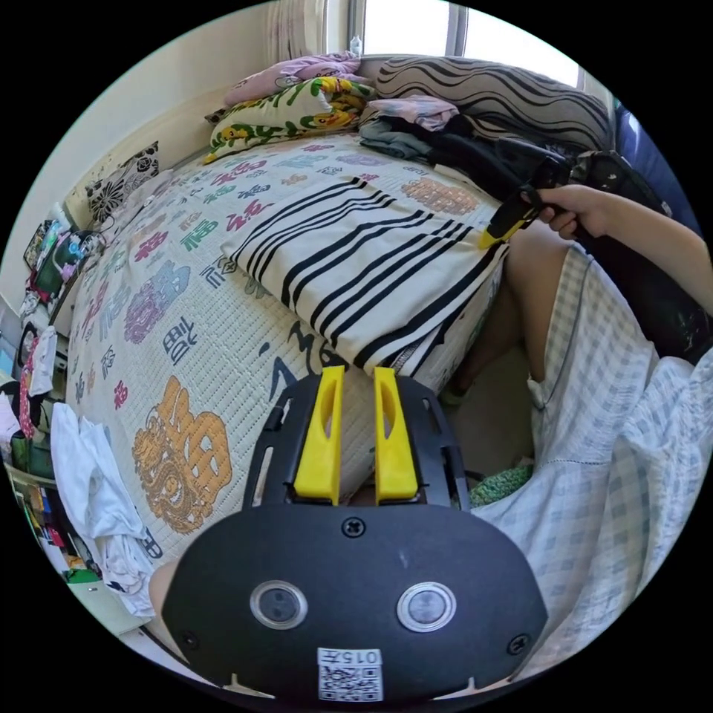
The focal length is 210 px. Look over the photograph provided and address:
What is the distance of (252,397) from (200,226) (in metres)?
0.546

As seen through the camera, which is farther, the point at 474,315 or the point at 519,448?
the point at 519,448

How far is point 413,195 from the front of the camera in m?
0.417

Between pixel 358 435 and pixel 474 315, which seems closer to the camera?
pixel 358 435

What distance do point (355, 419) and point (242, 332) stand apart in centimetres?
21.3

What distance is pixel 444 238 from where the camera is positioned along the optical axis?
33.3cm

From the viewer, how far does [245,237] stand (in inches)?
12.63

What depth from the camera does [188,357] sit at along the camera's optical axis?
0.274 meters

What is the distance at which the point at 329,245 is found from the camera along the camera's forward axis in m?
0.305

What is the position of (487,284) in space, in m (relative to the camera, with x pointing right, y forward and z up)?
(0.243, 0.335, 0.151)

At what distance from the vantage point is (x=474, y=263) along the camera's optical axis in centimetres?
31.5

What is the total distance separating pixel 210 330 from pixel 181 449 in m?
0.195

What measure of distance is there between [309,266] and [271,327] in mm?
106

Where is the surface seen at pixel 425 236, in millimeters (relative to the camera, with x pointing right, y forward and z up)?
(121, 332, 236)

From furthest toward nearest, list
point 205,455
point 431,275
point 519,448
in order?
point 519,448
point 431,275
point 205,455

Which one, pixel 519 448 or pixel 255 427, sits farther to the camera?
pixel 519 448

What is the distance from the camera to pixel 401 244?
0.319 meters

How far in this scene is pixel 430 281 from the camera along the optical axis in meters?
0.293

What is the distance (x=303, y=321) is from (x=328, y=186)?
0.364m

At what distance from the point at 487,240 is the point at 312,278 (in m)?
0.330

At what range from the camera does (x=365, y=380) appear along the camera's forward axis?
0.881ft

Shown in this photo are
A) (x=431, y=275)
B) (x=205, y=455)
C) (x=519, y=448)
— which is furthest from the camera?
(x=519, y=448)

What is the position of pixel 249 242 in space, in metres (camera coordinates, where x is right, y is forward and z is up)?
(-0.199, 0.308, 0.220)
